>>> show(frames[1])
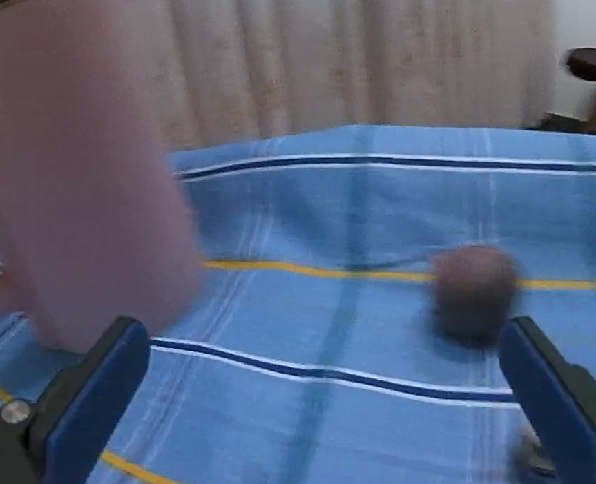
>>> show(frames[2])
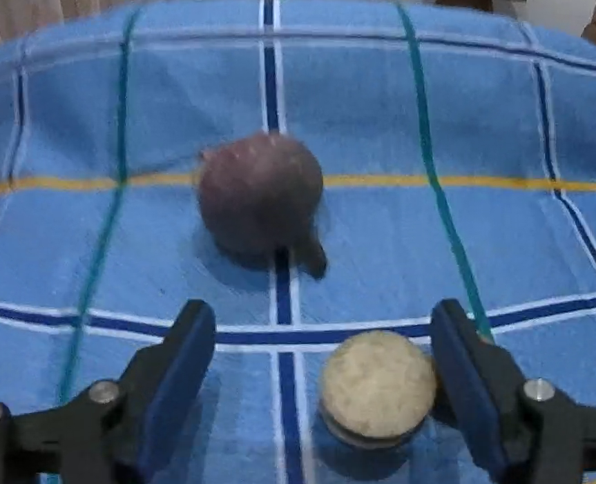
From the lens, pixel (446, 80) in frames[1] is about 54.9 in away.
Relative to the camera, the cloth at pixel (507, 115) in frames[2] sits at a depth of 8.1 in.
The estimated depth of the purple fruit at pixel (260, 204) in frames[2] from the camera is 5.9 in.
